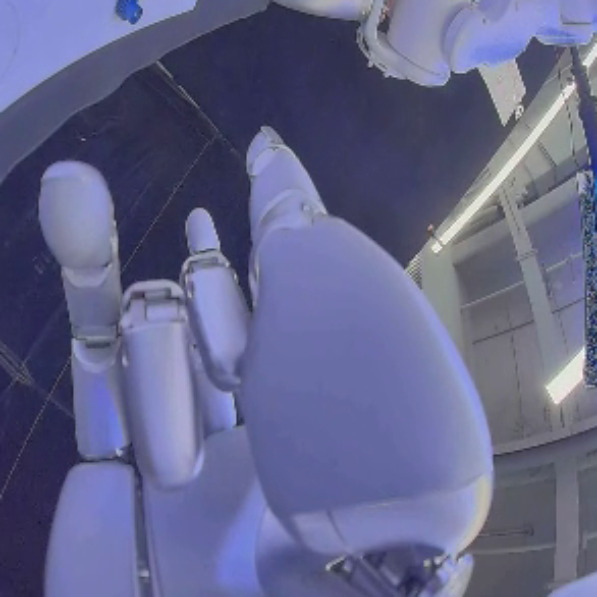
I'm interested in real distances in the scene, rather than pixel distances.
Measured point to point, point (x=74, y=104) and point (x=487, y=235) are 312 centimeters apart.
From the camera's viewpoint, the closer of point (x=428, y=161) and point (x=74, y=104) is point (x=74, y=104).
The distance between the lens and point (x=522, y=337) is 227 centimeters.
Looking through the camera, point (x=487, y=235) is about 241 centimeters away.
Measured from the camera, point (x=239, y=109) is 86 centimeters away.
